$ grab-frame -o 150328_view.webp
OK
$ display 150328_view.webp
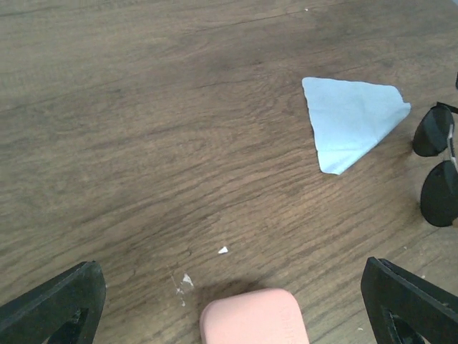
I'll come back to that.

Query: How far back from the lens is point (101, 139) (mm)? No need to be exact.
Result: Approximately 264mm
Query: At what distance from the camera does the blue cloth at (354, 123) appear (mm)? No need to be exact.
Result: Approximately 323mm
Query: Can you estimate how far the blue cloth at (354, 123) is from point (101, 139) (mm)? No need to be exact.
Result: Approximately 273mm
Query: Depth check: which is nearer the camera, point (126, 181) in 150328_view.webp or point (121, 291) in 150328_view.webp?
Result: Point (121, 291) in 150328_view.webp
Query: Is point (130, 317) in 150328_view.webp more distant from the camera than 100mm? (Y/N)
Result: Y
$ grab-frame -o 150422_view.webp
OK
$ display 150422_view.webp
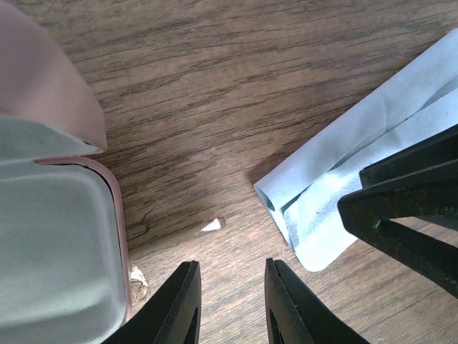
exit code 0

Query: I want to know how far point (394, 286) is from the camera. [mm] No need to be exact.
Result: Approximately 161mm
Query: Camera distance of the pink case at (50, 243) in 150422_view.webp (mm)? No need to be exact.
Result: Approximately 104mm
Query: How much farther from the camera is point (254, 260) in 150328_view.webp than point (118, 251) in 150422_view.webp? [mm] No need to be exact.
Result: 129mm
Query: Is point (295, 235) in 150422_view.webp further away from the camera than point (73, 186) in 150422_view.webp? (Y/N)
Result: Y
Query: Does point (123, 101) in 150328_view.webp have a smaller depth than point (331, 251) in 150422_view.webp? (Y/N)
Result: N
